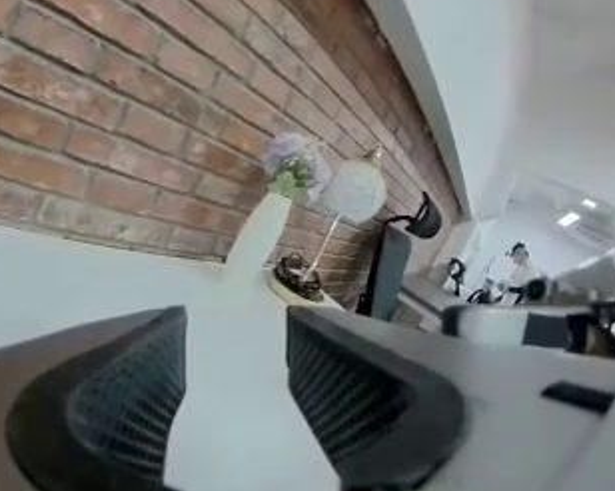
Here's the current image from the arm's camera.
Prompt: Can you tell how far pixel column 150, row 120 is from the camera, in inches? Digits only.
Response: 15.3

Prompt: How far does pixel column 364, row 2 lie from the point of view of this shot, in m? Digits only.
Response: 0.585

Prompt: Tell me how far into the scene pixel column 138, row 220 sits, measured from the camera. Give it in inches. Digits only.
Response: 18.6

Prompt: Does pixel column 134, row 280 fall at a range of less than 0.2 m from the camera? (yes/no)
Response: no

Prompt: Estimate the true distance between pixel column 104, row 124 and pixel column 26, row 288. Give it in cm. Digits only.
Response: 24.6

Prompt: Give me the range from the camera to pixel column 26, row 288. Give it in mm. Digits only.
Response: 276

